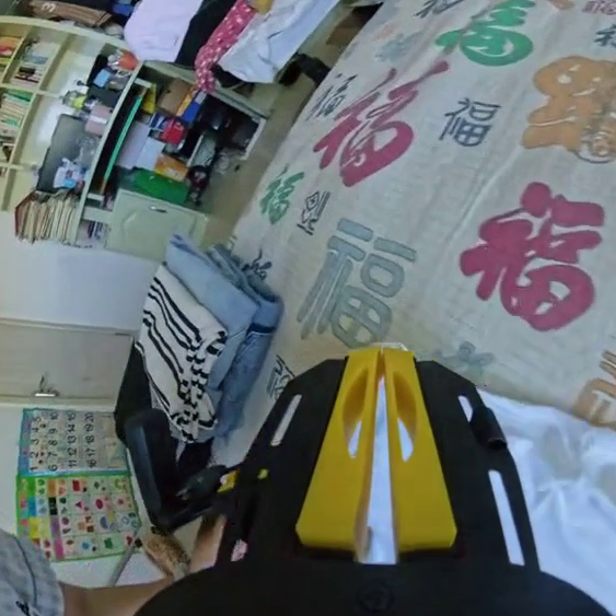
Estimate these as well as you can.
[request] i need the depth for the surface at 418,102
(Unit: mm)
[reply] 311mm.
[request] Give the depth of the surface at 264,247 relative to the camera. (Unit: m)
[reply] 0.488m.
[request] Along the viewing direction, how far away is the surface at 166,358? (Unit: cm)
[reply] 42.0cm.
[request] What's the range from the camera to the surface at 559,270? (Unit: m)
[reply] 0.174m.
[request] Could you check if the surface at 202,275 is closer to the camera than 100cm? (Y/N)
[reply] Y.
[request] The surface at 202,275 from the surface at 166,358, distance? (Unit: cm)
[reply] 12.8cm.
